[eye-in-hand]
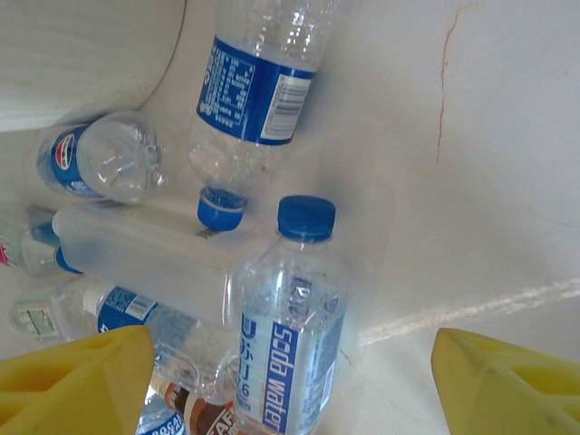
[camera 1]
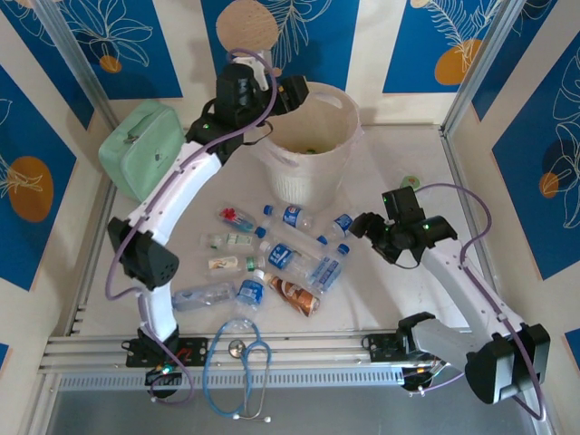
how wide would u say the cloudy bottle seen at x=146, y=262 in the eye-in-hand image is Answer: Roughly 0.064m.
